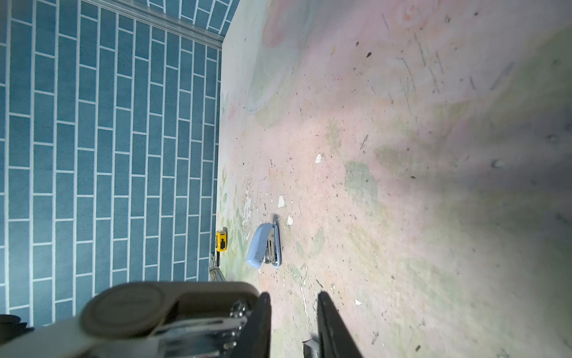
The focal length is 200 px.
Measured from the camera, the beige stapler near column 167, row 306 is 83 mm away.
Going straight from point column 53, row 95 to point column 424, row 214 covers 866 mm.
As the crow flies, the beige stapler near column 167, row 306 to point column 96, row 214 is 735 mm.
